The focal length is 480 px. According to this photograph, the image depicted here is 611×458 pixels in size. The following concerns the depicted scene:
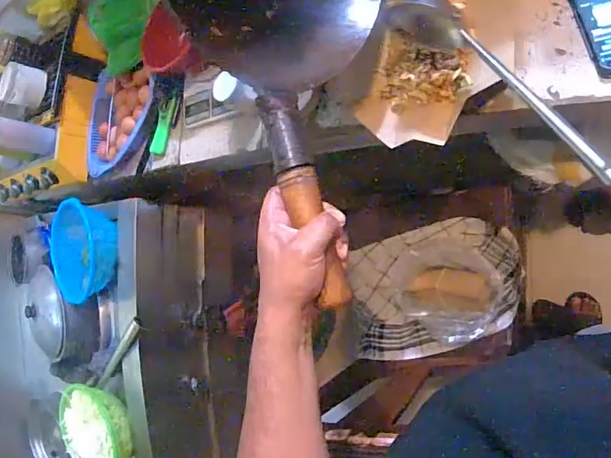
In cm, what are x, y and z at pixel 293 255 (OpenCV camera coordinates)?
(-1.0, 2.3, 41.6)

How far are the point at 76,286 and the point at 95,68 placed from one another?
496 mm

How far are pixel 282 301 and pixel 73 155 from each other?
0.840 metres

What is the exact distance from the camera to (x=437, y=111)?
2.013 feet

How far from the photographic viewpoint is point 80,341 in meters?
1.107

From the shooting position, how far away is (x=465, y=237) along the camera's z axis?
3.074 ft

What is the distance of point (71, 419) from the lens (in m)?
1.006

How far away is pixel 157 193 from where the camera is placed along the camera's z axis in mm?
1080

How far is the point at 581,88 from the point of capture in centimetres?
52.6

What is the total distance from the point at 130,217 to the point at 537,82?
85.5cm

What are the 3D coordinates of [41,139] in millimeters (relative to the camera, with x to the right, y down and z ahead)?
(-631, -198, 989)

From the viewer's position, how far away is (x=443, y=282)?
3.034 feet

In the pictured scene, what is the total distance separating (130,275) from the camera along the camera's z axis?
1.034 metres

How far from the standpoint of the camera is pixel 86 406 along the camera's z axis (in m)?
0.987

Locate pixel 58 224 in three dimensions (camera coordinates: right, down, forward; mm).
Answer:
(-595, -9, 1036)

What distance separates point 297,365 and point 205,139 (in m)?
0.578
